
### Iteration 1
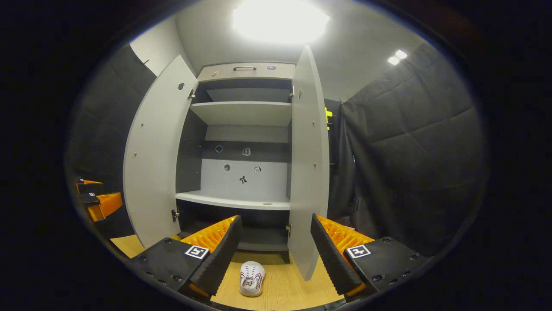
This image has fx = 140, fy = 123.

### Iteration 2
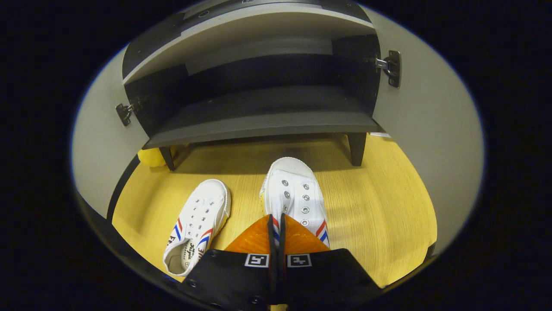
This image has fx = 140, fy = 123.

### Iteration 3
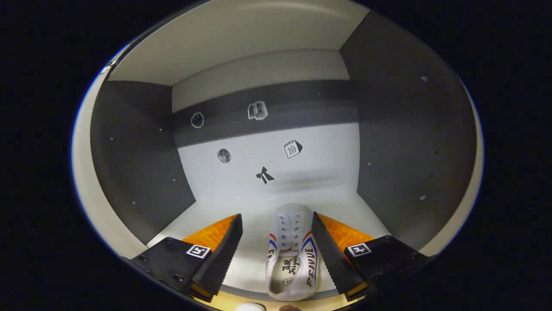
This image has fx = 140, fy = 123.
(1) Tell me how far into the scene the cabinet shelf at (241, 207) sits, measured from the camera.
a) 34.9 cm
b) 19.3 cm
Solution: a
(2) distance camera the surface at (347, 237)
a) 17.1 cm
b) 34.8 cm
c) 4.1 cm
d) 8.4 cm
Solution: d
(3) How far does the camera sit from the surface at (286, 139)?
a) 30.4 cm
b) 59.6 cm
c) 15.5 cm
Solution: a
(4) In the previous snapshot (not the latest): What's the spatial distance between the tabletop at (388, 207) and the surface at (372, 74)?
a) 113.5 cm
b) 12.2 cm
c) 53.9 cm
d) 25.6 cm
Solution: d
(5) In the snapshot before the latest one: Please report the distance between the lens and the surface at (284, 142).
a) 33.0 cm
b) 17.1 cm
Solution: a
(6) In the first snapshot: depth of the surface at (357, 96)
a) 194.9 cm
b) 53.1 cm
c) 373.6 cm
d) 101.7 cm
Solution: d
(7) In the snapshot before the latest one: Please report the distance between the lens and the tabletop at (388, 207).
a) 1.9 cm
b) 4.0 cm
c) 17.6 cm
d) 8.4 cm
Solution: c
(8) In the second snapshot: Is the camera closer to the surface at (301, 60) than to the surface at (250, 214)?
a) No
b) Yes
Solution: a
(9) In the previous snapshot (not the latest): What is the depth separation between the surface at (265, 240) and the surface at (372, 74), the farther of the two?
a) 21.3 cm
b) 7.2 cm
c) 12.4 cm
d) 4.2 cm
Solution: d
